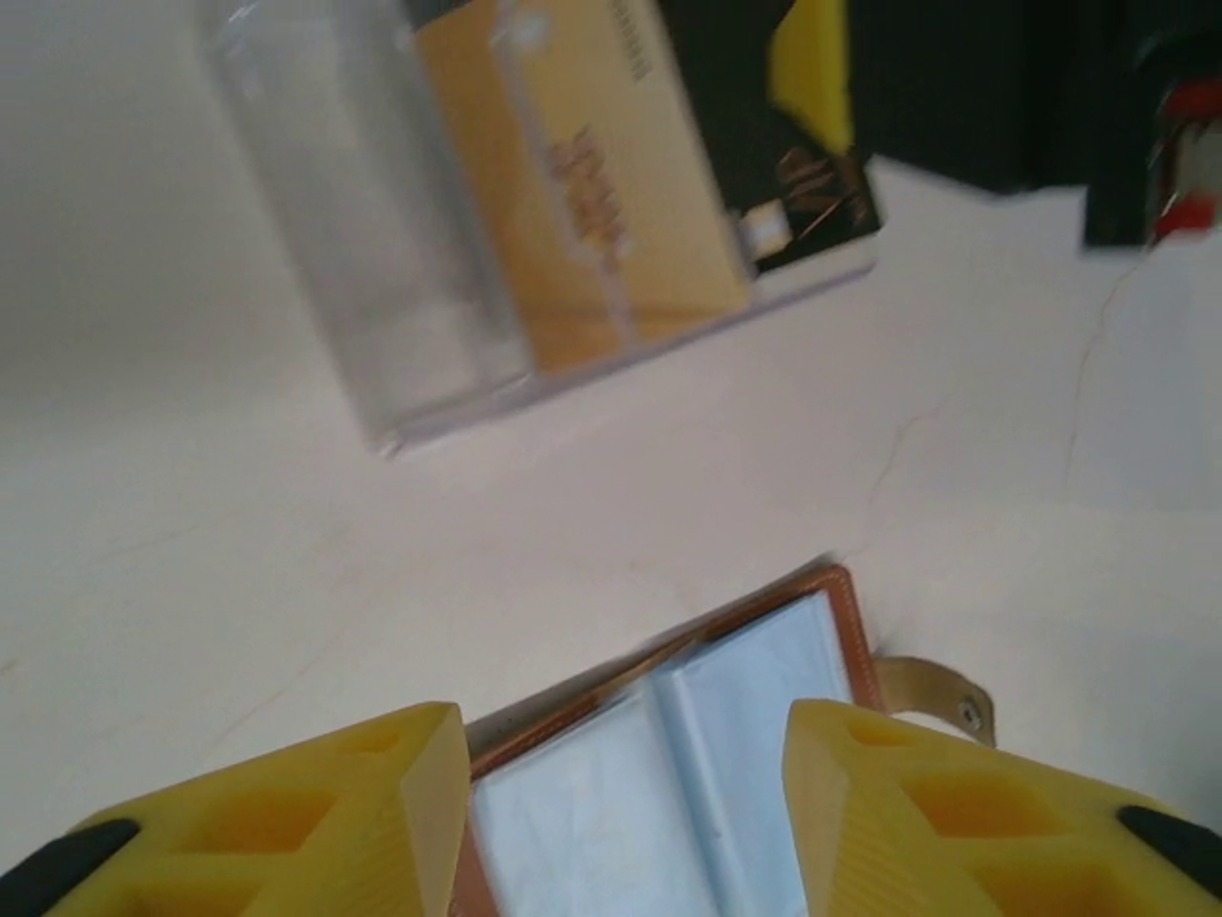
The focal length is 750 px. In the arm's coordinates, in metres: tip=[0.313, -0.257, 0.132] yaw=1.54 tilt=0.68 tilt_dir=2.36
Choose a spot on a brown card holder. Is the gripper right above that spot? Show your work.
Brown card holder: at (884, 682)
Going straight down, the gripper lands at: (408, 607)
Gap right in the image: about 0.167 m
Gap up in the image: about -0.041 m
Image right, in the arm's axes = (cos(yaw), sin(yaw)) = (cos(1.54), sin(1.54)) = (0.031, 1.000)
Image up, in the arm's axes = (-sin(yaw), cos(yaw)) = (-1.000, 0.031)
Move = gap right * image right + gap up * image up = 0.167 * (0.031, 1.000) + (-0.041) * (-1.000, 0.031) = (0.046, 0.166) m
Target = tip + move = (0.313, -0.257) + (0.046, 0.166) = (0.359, -0.091) m
Distance to move = sqrt(0.046^2 + 0.166^2) = 0.172 m
Lined up (within 0.02 m)? 0.172 >= 0.02, so no
